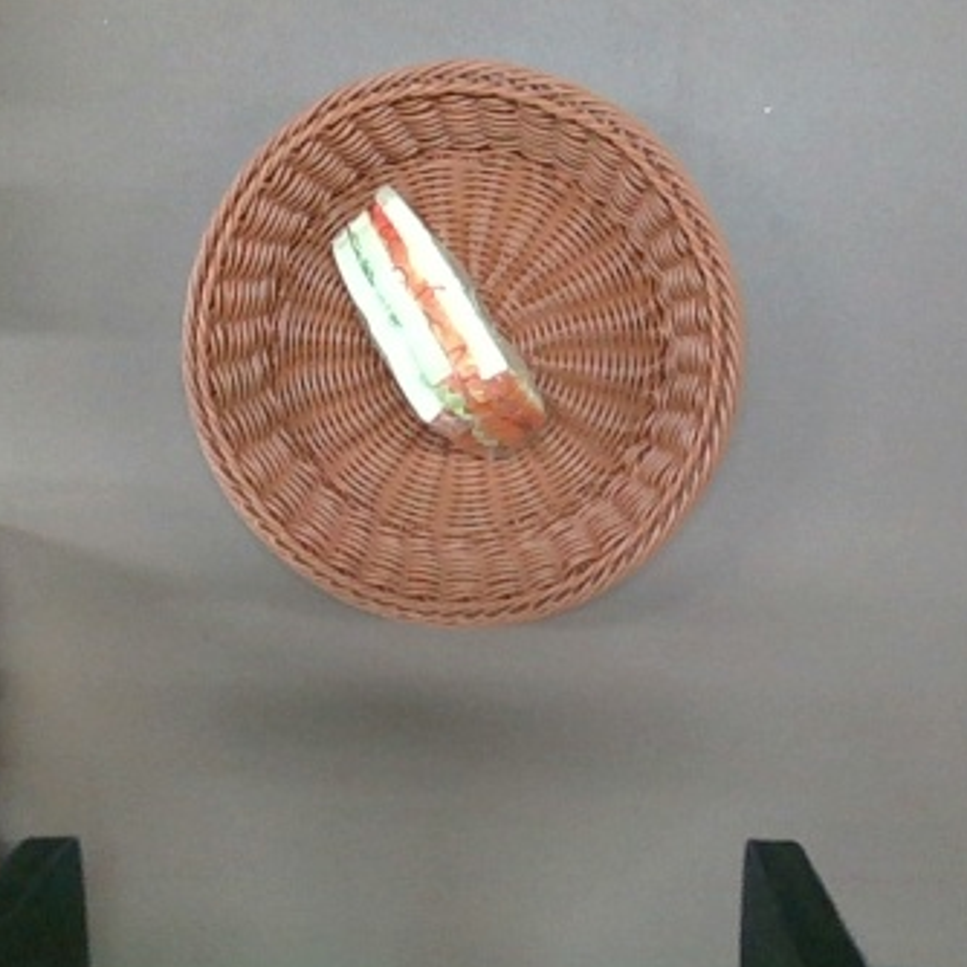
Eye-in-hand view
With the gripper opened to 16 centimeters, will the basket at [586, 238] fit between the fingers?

no

